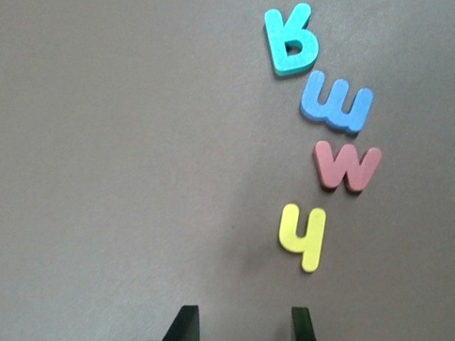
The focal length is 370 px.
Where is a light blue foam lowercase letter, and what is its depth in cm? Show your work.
Location: (290, 36)
Edge pixels: (288, 19), (299, 72)
Apparent span = √((299 - 288)² + (72 - 19)²) = 54 px
Physical span ≈ 2.9 cm
Depth = focal length · physical span / apparent span = 370 · 2.9 / 54 = 19.9 cm
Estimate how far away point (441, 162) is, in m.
0.201
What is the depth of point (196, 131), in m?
0.202
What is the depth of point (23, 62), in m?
0.202
